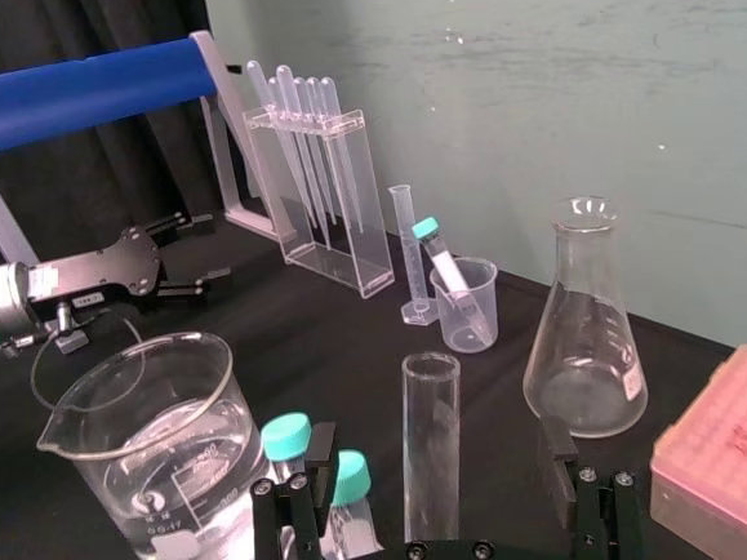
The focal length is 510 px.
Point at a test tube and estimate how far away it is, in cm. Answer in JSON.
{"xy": [431, 373], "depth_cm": 15.8}
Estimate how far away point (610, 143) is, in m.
0.674
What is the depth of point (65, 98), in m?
0.527
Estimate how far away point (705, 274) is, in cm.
65.6
